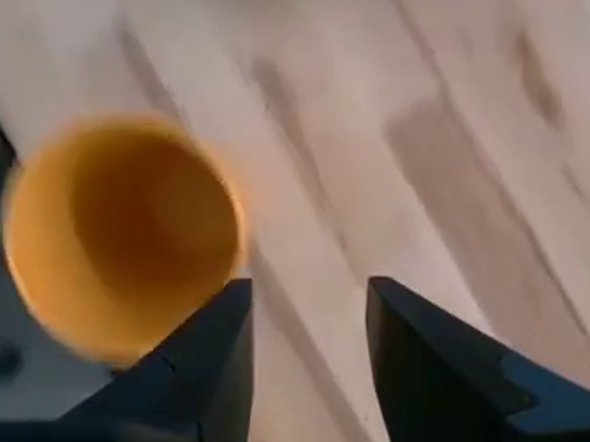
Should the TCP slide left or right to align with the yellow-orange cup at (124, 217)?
Left, judging by the image.

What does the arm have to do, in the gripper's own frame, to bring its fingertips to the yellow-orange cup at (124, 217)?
Shift 8.3 cm to the left, 5.5 cm down and 18.1 cm forward.

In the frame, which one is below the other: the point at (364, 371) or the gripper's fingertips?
In the frame, the point at (364, 371) is below the gripper's fingertips.

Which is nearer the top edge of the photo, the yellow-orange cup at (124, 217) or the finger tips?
The yellow-orange cup at (124, 217) is nearer the top of the photo than the finger tips.

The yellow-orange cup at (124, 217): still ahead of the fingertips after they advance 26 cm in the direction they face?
no

